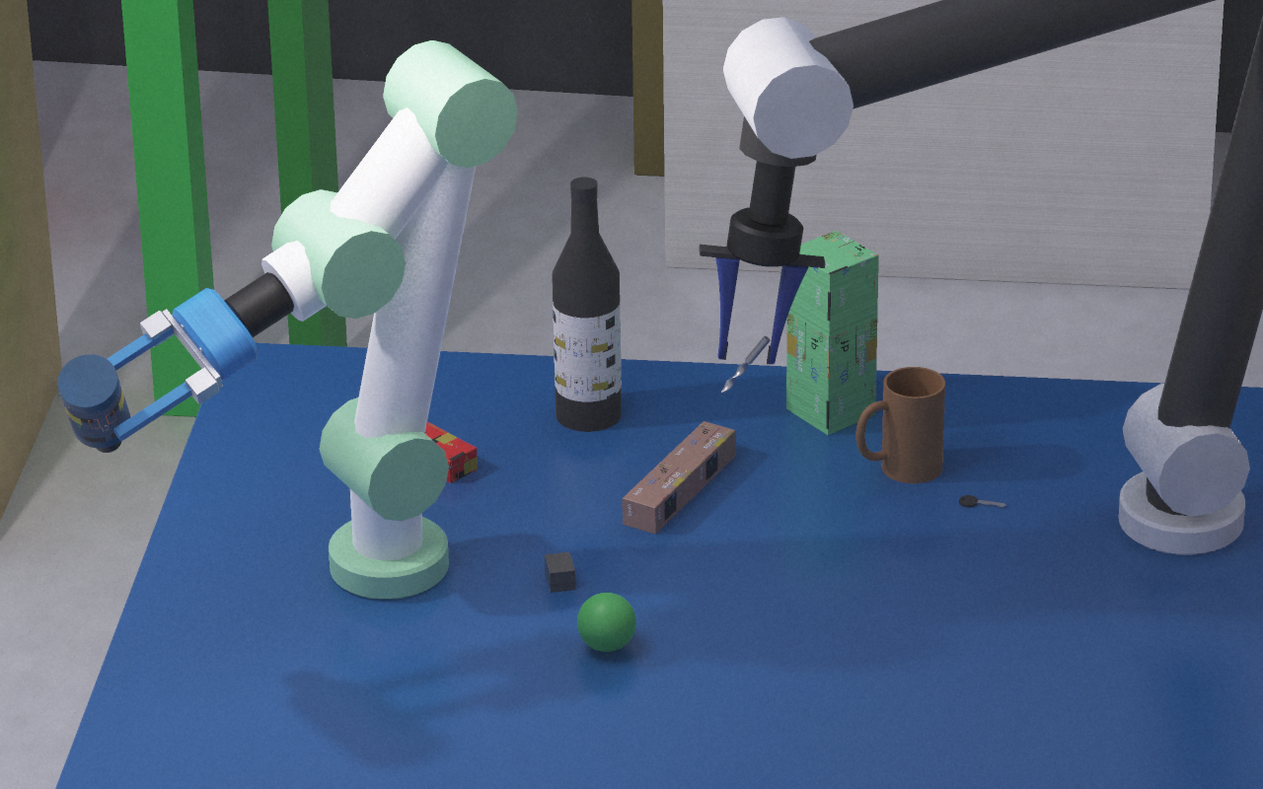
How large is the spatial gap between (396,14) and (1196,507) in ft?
9.88

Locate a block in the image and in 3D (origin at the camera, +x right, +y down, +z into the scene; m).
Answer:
[559,572], at (-0.077, 0.191, 4.522)

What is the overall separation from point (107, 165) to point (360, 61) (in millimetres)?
514

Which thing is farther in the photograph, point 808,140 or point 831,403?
point 831,403

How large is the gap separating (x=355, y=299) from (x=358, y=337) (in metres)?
2.29

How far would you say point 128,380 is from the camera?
649.4cm

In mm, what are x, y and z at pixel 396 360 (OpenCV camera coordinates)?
(-246, -36, 4419)

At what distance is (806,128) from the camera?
4.22 metres

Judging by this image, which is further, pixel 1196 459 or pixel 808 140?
pixel 1196 459

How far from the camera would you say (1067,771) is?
167.04 inches

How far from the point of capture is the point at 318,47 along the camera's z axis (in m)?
6.11

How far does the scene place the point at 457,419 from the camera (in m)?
4.84

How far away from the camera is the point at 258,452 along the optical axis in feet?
15.70

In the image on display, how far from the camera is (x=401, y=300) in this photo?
439.5cm

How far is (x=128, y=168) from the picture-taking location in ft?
23.27

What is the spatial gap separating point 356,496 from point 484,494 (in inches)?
9.43

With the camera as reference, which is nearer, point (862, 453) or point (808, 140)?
point (808, 140)

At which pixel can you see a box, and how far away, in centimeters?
(679, 477), 466.2 centimeters

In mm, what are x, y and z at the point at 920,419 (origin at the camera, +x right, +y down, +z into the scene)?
(319, 28, 4669)
